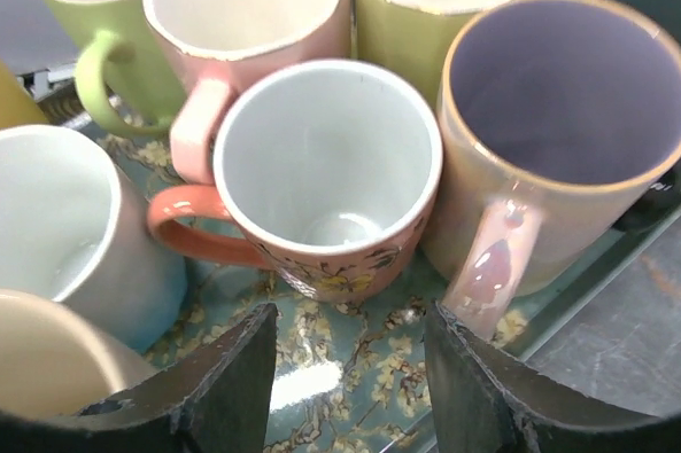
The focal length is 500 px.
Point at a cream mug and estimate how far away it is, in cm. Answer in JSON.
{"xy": [571, 103], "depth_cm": 21.3}
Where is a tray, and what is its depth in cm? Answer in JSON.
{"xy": [351, 432], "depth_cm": 23.6}
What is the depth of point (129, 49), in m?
0.23
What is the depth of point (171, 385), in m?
0.09
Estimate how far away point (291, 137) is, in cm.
21.3
